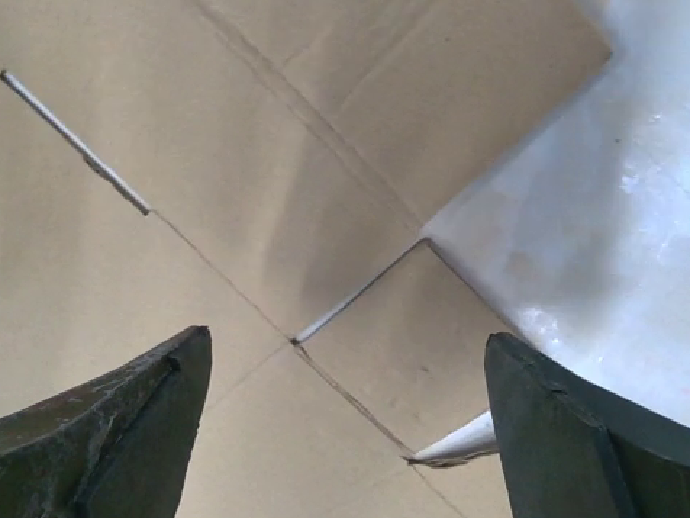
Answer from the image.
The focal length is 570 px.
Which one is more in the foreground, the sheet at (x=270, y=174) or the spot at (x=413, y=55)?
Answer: The spot at (x=413, y=55)
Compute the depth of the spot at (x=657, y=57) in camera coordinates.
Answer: ~12.6 cm
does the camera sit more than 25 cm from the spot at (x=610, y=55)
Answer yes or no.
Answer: No
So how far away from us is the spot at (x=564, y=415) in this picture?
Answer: ~9.2 cm
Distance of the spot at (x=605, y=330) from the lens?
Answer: ~15.6 cm
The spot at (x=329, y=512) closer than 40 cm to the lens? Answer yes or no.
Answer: Yes
